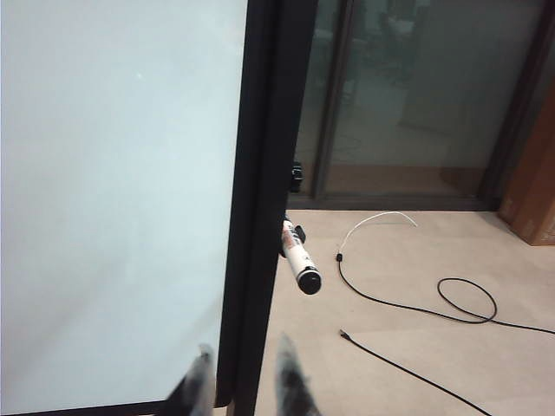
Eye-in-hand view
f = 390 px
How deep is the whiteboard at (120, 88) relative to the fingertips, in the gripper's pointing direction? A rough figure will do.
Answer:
I'd say 0.16 metres.
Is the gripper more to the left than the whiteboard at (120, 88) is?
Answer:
No.
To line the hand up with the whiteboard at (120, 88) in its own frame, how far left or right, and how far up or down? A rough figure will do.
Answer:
Move the gripper 0.09 metres to the left and 0.02 metres up.
